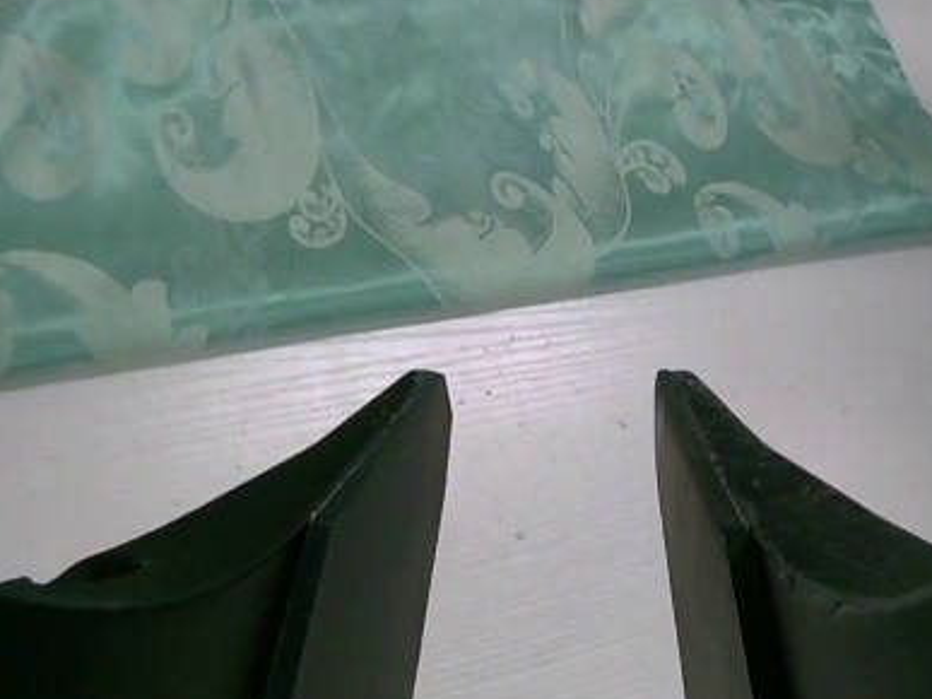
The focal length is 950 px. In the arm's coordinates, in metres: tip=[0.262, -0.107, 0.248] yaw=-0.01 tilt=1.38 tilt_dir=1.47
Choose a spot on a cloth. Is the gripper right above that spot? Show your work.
Cloth: pixel (316, 10)
Where the gripper would land: (298, 604)
Offset right in the picture ≈ -0.028 m
Offset up in the picture ≈ 0.267 m
Picture right, in the arm's axes = (cos(yaw), sin(yaw)) = (cos(-0.01), sin(-0.01)) = (1.000, -0.010)
Picture up, in the arm's axes = (-sin(yaw), cos(yaw)) = (0.010, 1.000)
Move = offset right * picture right + offset up * picture up = -0.028 * (1.000, -0.010) + 0.267 * (0.010, 1.000) = (-0.025, 0.267) m
New position = tip + move = (0.262, -0.107) + (-0.025, 0.267) = (0.237, 0.160) m
Length of the move = sqrt((-0.025)^2 + 0.267^2) = 0.268 m
Lined up (within 0.02 m)? 0.268 >= 0.02, so no
